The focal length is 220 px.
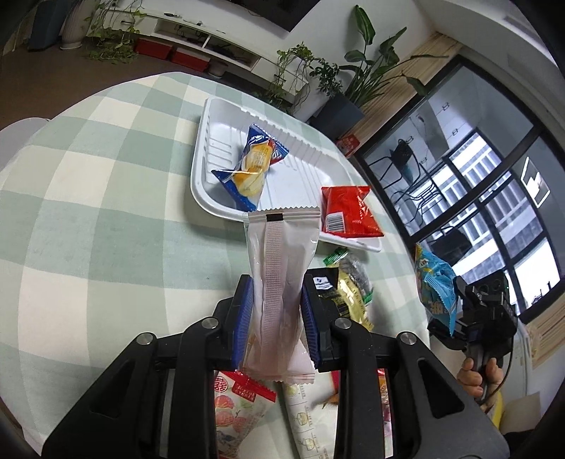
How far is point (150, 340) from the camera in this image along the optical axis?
0.062 m

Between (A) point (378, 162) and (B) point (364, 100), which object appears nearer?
(B) point (364, 100)

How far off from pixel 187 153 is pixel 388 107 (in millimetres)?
2970

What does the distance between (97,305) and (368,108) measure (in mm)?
2989

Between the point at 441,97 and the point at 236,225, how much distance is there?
12.154 ft

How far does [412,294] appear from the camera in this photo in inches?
14.71

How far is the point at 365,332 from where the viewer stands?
0.069 meters

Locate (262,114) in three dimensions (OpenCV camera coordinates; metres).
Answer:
(-0.030, -0.222, 0.388)

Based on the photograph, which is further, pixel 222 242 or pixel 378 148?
pixel 378 148

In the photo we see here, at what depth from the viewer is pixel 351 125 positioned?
2.332m

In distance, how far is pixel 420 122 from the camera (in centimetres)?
247.7

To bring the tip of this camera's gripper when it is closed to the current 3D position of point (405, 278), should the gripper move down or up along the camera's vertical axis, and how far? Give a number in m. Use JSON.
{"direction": "down", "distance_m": 0.073}

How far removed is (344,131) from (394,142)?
95.7 cm

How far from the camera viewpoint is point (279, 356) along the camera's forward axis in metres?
0.102

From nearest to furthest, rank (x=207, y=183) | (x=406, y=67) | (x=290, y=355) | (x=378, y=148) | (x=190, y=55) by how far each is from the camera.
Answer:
1. (x=290, y=355)
2. (x=207, y=183)
3. (x=190, y=55)
4. (x=406, y=67)
5. (x=378, y=148)

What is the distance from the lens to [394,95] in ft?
6.991

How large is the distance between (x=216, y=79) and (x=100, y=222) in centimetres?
213.9

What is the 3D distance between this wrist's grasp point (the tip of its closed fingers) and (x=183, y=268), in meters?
0.071

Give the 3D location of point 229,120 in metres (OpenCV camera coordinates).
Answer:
(-0.071, -0.156, 0.287)

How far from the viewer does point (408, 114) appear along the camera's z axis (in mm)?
2398

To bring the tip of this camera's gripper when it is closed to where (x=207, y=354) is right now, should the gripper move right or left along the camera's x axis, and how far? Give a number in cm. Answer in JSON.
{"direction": "left", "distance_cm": 2.4}

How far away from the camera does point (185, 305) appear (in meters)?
0.132

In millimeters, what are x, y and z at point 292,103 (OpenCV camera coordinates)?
(172, -1389, 2162)

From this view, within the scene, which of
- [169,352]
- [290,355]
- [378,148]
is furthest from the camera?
[378,148]

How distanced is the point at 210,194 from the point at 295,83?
2.273 m

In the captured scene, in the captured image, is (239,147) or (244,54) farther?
(244,54)

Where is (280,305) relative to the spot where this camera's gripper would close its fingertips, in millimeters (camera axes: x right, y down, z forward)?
(2, 6, -22)
